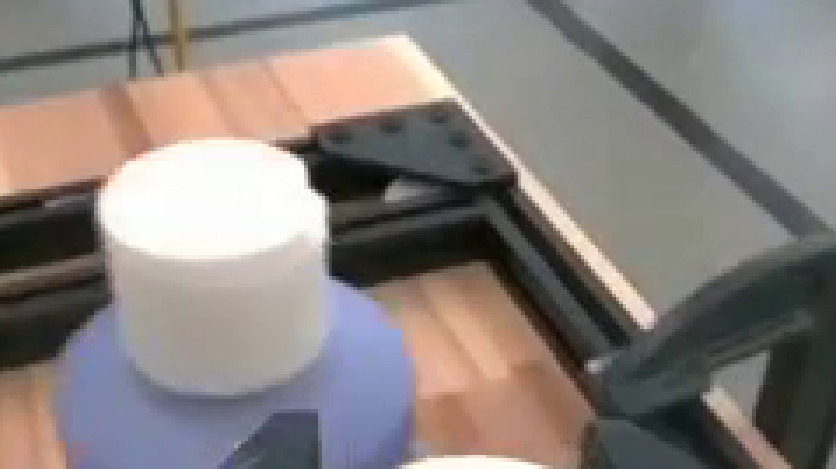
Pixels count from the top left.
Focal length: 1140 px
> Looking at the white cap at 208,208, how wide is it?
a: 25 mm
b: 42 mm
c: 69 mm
a: 25 mm
